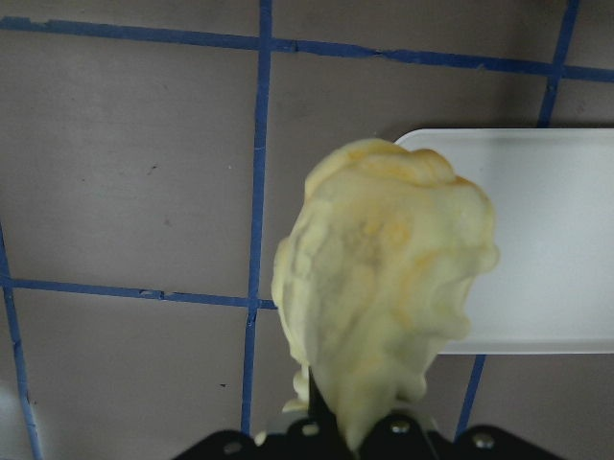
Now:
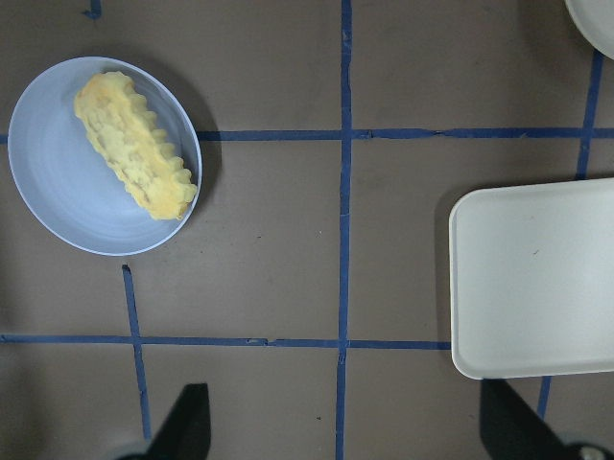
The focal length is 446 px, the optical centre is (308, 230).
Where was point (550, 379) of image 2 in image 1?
[484, 359]
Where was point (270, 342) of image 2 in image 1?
[166, 295]
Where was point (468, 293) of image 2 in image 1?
hidden
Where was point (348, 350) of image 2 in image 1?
[259, 310]
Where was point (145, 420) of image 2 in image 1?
[20, 375]
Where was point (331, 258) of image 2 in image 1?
[241, 200]
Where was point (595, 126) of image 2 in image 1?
[566, 62]
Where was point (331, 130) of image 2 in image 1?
[246, 37]
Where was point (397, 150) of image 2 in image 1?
[327, 71]
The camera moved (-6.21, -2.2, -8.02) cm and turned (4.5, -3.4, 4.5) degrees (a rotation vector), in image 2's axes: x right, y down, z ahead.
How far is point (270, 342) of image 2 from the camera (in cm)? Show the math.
Same point in image 1: (166, 295)
Lens distortion: small
With the camera's turn undone = (166, 295) rotated by (-4.5, 3.4, -4.5) degrees = (200, 340)
Disparity in x = 200 - 270 = -70 px
Pixels from centre = 200 - 308 = -108 px
Depth = (focal length * move right - pixels from centre * move ahead) / disparity = (446 * (-6.21) - (-108) * (-8.02)) / (-70) = (-2769.66 - 866.16) / (-70) = -3635.82 / (-70) = 51.9 cm
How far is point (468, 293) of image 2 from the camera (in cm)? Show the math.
Same point in image 1: hidden, so can't triangulate
Estimated depth ~ 48.8 cm
